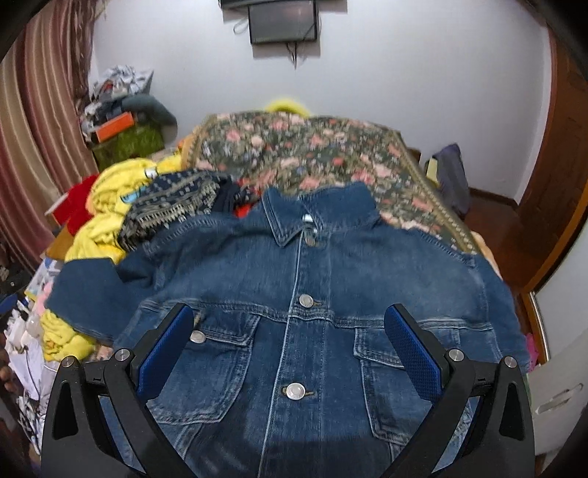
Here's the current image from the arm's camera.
<question>What is the Euclidean distance between the point at <269, 174> and the point at <374, 148> in cm? Reply in plain English.</question>
<answer>The real-world distance between the point at <269, 174> and the point at <374, 148> is approximately 32.0 centimetres.</answer>
<question>From this vantage point, how far off is the point at <124, 82> in cm? Reply in plain English.</question>
<answer>The point at <124, 82> is at a depth of 97.6 centimetres.</answer>
<question>How far off is the point at <386, 371> from the point at <349, 349> in cm? Reply in plain English.</question>
<answer>The point at <349, 349> and the point at <386, 371> are 4.4 centimetres apart.</answer>
<question>Depth check: which is nearer the camera, the point at <386, 371> or the point at <269, 174>? Reply in plain English.</question>
<answer>Of the point at <386, 371> and the point at <269, 174>, the camera is closer to the point at <386, 371>.</answer>
<question>The point at <323, 100> vs the point at <374, 148>, which is nearer the lens? Reply in plain English.</question>
<answer>Checking the point at <323, 100> against the point at <374, 148>, the one with less depth is the point at <374, 148>.</answer>
<question>Now find how far the point at <323, 100> is from the point at <433, 109>. (in cm) Reply in plain English.</question>
<answer>The point at <323, 100> lies at a distance from the point at <433, 109> of about 73.3 centimetres.</answer>
<question>Farther one, the point at <433, 109> or the point at <349, 349>? Reply in plain English.</question>
<answer>Looking at the point at <433, 109> and the point at <349, 349>, the one further back is the point at <433, 109>.</answer>
